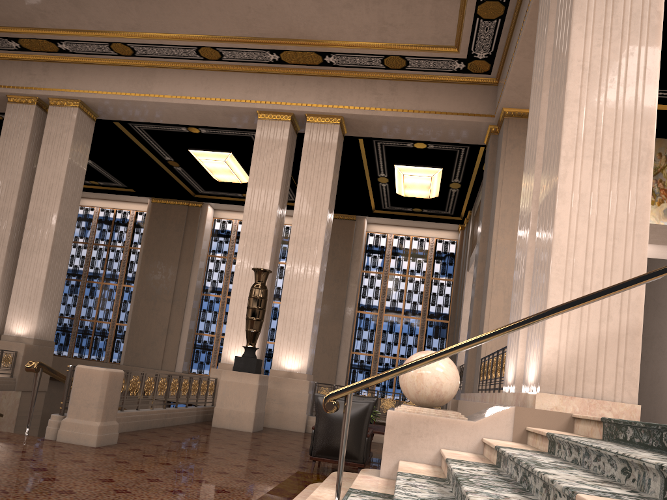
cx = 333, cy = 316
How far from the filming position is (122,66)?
12.3 meters

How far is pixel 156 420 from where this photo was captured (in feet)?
27.2

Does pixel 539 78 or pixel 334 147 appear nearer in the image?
pixel 539 78

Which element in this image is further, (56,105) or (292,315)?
(56,105)

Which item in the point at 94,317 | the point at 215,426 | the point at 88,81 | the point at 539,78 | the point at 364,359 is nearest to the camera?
the point at 539,78

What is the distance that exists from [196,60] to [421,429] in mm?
10382

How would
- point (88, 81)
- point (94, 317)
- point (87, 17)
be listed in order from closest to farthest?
1. point (87, 17)
2. point (88, 81)
3. point (94, 317)

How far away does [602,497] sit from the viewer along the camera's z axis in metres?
1.86

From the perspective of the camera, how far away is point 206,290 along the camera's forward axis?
63.5 ft

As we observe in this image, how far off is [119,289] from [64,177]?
25.7 ft

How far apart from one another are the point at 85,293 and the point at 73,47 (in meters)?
9.70

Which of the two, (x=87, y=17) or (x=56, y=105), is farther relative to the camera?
(x=56, y=105)

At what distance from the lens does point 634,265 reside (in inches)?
172

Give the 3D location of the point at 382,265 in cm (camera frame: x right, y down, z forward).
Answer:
(158, -165, 1867)

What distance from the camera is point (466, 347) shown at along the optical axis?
3.79m

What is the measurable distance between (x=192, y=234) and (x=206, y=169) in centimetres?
335

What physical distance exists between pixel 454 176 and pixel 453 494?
1246 cm

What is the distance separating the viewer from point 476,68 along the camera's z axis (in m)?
10.9

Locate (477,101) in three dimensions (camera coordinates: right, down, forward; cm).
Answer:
(280, -419, 1121)

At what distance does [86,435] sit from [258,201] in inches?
270

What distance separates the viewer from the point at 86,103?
41.4 feet

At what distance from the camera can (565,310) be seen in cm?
374

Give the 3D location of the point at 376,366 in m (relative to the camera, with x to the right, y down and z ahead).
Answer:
(1.36, 1.60, 18.24)
